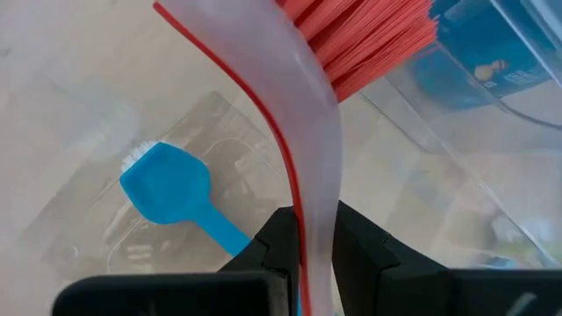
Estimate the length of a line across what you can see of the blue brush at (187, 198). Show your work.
Real size ≈ 3.6 cm
Opposite edges: (177, 222), (203, 163)
Size in pixels = √((203 − 177)² + (222 − 163)²) = 64 px
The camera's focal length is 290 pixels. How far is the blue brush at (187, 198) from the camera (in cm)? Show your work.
Depth = focal length × real size ÷ size in pixels = 290 × 3.6 ÷ 64 = 16.3 cm
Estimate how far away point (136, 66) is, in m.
0.173
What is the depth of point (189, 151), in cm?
17.7
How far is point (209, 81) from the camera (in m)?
0.184
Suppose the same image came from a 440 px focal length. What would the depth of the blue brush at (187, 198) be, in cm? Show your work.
Depth = focal length × real size ÷ size in pixels = 440 × 3.6 ÷ 64 = 24.8 cm
